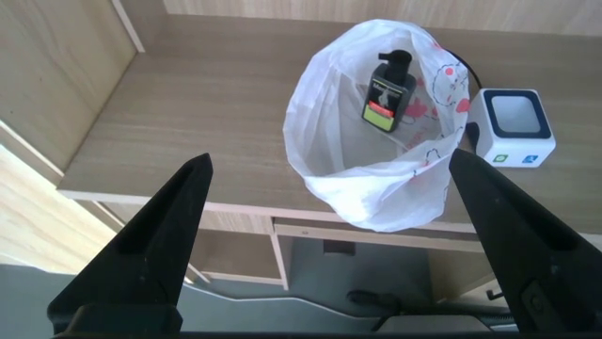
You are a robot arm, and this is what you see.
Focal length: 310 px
distance from the shopping bag at (377, 150) to the scanner at (514, 127):
19 centimetres
the shopping bag at (377, 150) distance to camera:
49 centimetres
the shopping bag at (377, 150) span across:
25 centimetres
